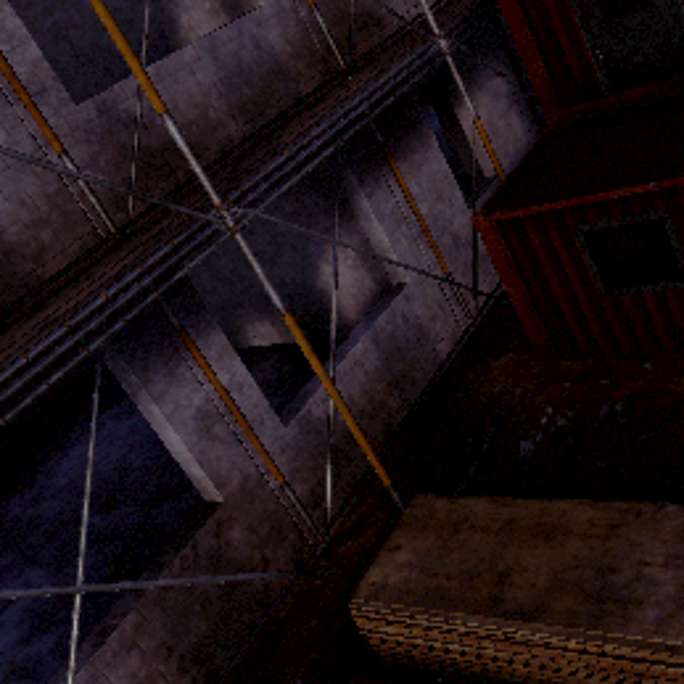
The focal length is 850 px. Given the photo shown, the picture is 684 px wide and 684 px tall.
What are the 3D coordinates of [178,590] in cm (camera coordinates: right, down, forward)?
(-148, 231, 869)

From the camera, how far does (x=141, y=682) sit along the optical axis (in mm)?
8370

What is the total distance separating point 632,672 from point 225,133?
262 inches

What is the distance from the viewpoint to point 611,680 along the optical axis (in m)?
5.96

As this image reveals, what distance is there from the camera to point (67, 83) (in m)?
13.4

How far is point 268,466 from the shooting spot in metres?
9.26

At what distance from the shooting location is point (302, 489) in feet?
32.4

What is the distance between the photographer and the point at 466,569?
696 cm

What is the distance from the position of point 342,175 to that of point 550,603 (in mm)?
6425

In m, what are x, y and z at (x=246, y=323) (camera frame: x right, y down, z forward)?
(-1.51, -0.39, 14.84)

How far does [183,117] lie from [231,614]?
16.8 ft

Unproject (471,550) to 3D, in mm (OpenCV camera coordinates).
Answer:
(1114, 1687, 7098)

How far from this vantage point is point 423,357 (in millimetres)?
11606

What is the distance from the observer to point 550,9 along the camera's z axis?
9778 millimetres

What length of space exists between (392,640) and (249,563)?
7.83 ft

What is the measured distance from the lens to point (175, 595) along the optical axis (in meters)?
8.67
